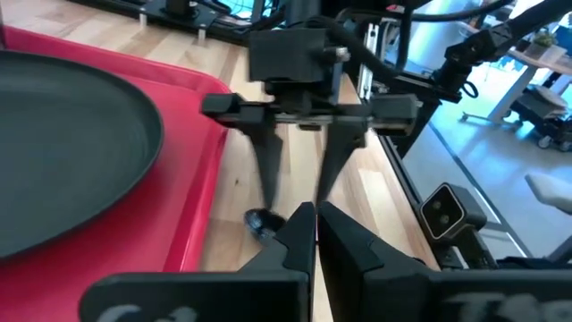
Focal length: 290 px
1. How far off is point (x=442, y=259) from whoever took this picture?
about 27.1 centimeters
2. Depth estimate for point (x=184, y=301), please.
about 3.6 centimeters
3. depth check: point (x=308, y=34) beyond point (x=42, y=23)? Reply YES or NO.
NO
